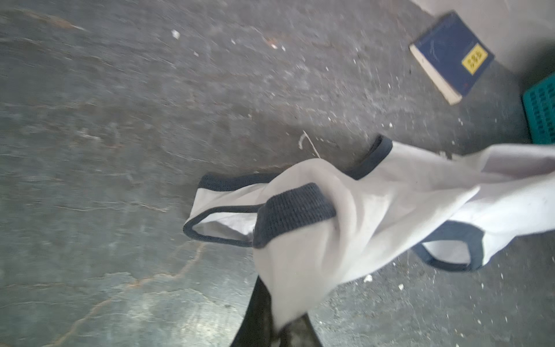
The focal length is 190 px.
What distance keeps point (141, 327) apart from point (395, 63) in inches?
19.15

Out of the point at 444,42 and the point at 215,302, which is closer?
the point at 215,302

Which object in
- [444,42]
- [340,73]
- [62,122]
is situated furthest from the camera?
[444,42]

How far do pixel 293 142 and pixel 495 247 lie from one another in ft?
0.809

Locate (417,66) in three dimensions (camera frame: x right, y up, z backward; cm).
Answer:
(26.2, 17.4, -36.2)

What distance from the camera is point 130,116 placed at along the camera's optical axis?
210 millimetres

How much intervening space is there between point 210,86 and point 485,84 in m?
0.562

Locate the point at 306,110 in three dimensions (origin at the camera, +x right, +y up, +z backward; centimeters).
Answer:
(4.2, 7.2, -27.3)

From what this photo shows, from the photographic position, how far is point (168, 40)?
0.785 ft

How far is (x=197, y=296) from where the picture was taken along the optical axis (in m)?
0.193

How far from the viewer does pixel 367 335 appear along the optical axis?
0.233 meters

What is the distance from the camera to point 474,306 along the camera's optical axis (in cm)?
28.7

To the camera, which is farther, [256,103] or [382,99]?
[382,99]

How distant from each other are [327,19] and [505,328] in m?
0.528

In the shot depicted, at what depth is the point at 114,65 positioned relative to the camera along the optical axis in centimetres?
21.6

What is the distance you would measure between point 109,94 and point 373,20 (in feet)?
1.386

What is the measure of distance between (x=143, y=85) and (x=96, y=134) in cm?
6.8

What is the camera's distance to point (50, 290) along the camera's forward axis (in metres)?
0.164

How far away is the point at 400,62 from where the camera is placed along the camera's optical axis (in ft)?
1.151

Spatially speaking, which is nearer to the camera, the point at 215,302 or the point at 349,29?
the point at 215,302

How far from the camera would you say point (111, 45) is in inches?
8.63

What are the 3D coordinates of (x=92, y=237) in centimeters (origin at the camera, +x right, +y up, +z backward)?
(-17.1, -6.2, -17.9)

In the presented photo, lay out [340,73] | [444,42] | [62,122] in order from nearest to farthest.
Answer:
[62,122], [340,73], [444,42]
